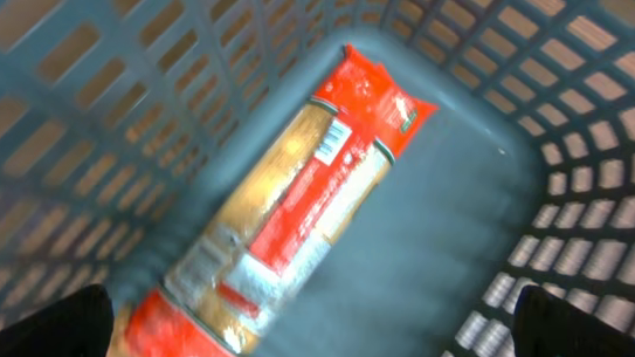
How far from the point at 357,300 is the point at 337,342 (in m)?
0.035

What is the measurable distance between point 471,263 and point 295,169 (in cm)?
16.4

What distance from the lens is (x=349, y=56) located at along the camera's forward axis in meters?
0.322

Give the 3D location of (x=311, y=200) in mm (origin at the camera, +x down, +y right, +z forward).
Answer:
(16, -4, 277)

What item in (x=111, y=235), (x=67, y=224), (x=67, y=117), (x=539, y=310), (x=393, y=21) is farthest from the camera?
(x=393, y=21)

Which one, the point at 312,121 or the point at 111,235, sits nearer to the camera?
the point at 111,235

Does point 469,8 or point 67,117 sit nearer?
point 67,117

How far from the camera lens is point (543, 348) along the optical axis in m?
0.086

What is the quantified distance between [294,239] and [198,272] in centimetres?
7.2

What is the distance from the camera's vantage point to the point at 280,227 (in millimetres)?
272

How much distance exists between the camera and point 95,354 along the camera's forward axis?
0.087m

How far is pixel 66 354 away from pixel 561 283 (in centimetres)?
26.3

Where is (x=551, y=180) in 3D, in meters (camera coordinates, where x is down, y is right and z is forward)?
(0.002, 0.188, 0.309)

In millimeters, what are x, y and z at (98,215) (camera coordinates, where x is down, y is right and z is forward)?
(22, -128, 217)

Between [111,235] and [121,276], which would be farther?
[121,276]

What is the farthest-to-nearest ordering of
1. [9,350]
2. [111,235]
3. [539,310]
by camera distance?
[111,235] → [539,310] → [9,350]

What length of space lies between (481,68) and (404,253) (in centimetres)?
15.9

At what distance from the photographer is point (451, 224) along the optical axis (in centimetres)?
32.1

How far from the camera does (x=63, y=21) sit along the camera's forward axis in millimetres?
125

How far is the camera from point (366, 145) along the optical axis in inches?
11.40

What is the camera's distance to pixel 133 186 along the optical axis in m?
0.229

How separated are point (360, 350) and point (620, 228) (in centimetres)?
19.1

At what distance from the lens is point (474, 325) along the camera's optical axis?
0.927 ft
